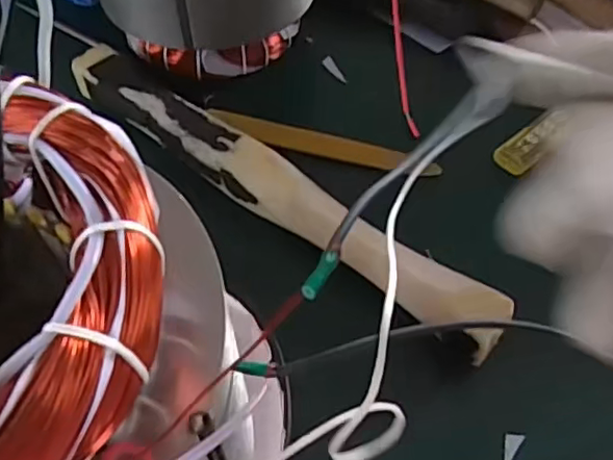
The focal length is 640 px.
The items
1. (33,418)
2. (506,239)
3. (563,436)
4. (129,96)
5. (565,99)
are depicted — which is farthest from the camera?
(129,96)

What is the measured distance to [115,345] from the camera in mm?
136

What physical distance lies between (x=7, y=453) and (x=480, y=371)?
253 millimetres

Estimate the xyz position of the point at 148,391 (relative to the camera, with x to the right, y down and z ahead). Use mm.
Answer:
(-44, 45, 178)

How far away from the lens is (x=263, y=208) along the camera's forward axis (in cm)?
37.4

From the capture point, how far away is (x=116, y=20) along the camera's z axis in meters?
0.45

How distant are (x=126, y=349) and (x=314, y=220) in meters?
0.23

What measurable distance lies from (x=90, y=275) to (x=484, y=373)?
23.9 centimetres

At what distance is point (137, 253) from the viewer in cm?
14.6

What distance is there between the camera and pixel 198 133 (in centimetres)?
39.2

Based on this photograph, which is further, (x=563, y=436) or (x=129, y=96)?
(x=129, y=96)

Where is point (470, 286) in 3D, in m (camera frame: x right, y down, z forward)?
(0.083, 0.029, 0.323)

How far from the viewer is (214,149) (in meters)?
0.38

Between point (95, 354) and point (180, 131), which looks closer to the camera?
point (95, 354)

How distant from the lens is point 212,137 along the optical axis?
0.39m

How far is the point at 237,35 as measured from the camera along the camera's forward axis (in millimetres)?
446

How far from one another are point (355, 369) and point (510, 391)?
0.254 ft

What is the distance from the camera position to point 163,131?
0.41m

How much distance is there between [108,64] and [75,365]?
1.136 ft

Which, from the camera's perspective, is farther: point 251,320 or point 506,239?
point 251,320

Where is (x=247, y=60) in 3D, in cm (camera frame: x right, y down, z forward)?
(-4.3, -12.1, 46.1)

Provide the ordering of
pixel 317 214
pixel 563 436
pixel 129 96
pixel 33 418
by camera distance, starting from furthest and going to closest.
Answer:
pixel 129 96 → pixel 317 214 → pixel 563 436 → pixel 33 418
